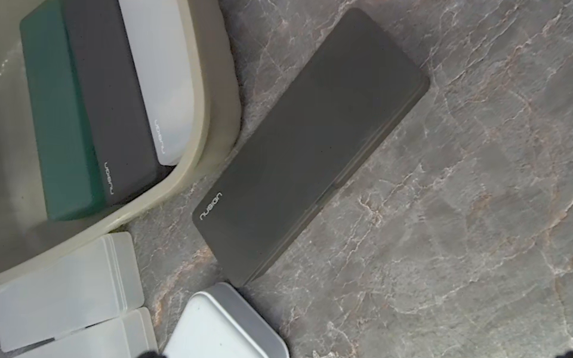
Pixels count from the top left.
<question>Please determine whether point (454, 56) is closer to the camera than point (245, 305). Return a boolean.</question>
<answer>true</answer>
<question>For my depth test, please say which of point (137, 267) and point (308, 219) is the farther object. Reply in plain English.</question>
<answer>point (137, 267)</answer>
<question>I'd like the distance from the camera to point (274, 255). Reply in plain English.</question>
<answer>About 29.4 cm from the camera.</answer>
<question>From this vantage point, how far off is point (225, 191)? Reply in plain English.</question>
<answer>30.7 cm or so.</answer>
